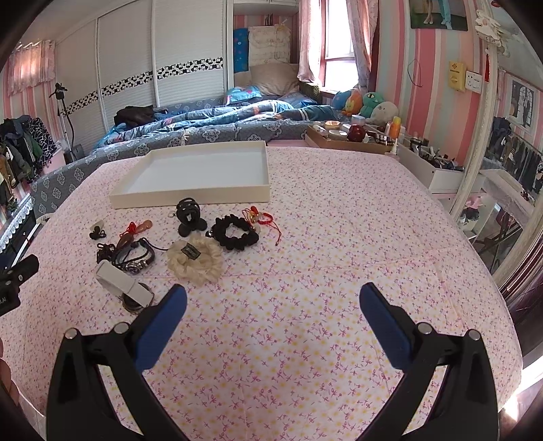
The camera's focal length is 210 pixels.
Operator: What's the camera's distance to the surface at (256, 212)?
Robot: Roughly 12.8 in from the viewpoint.
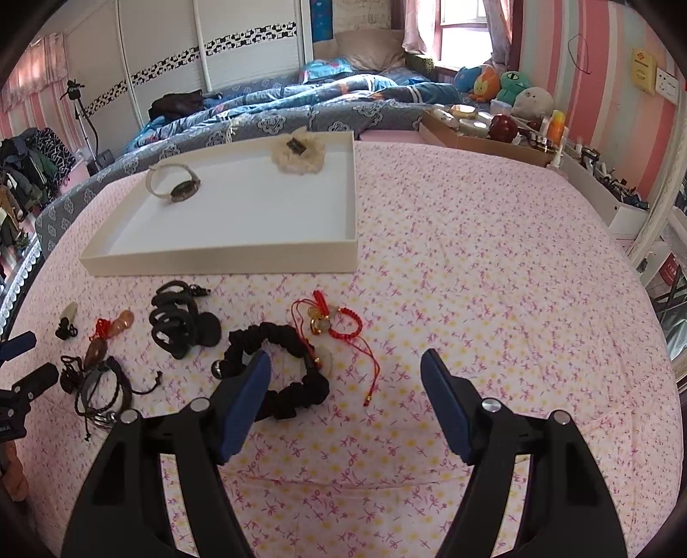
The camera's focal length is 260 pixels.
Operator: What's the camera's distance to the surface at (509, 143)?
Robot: Roughly 18.1 in from the viewpoint.
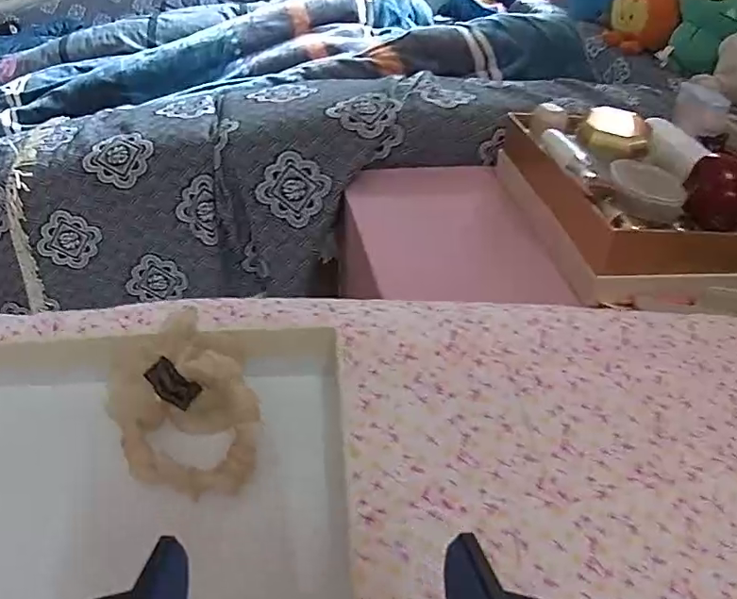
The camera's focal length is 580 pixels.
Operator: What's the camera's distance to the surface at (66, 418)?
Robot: Roughly 10.4 in from the viewpoint.
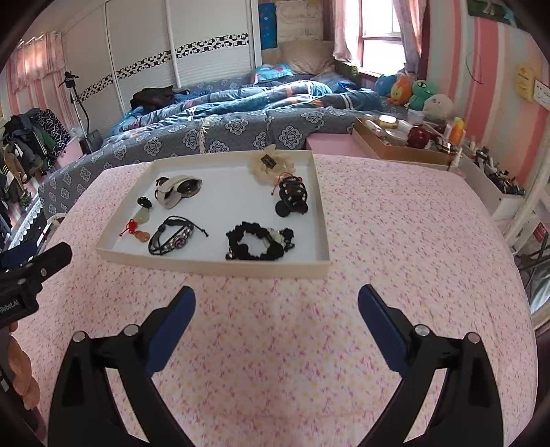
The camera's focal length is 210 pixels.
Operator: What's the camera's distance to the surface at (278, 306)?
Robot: Roughly 8.4 in from the viewpoint.
